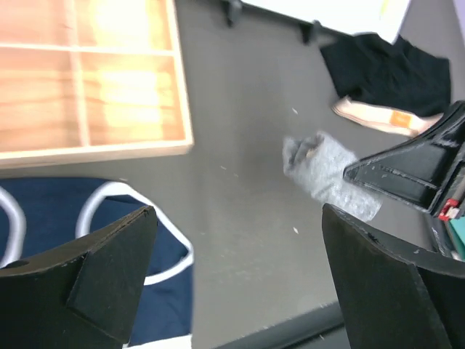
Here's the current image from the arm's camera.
In the photo, the navy cloth near <51, 203> is found to the left of the gripper.
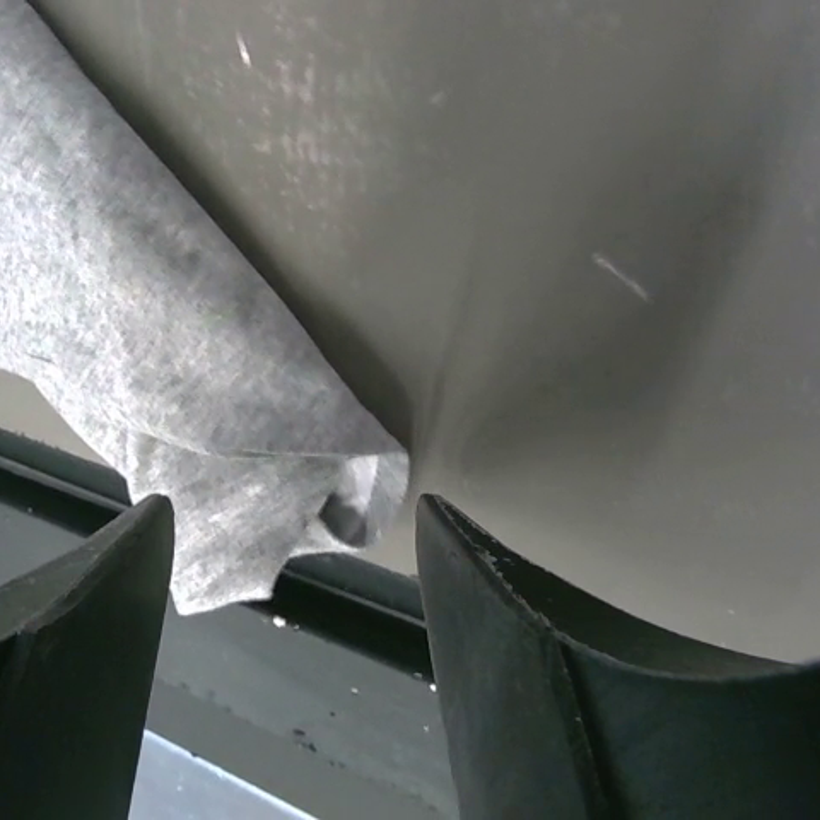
In the photo, the grey cloth near <58, 263> is found to the left of the gripper.
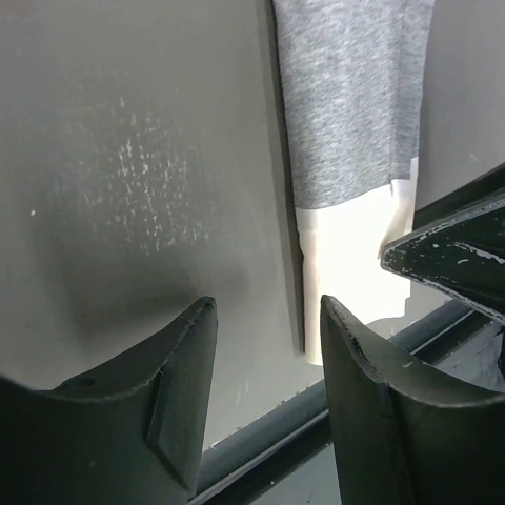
In the photo, the grey cloth near <350, 53> is found to the right of the gripper.
